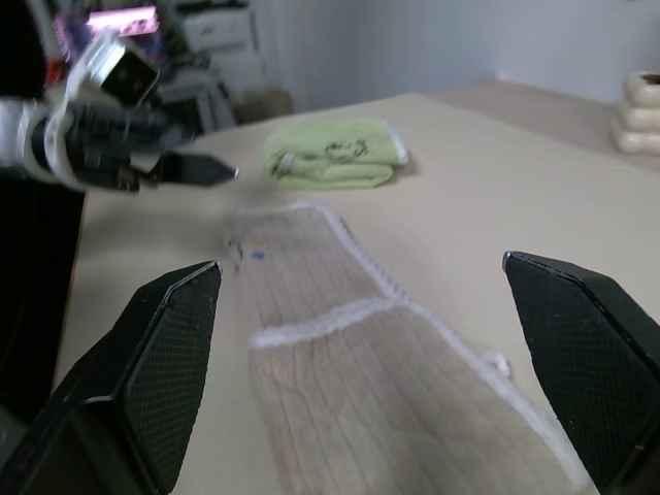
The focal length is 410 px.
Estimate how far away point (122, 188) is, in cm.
30.7
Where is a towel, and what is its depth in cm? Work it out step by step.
Position in the image: (324, 154)
Edge pixels: (265, 155), (406, 151)
Apparent size = sqrt((406 - 265)^2 + (155 - 151)^2) = 141 px
Actual size ≈ 16.2 cm
Depth = focal length * actual size / apparent size = 410 * 16.2 / 141 = 47.1 cm
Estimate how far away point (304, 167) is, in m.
0.46
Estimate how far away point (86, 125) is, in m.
0.28
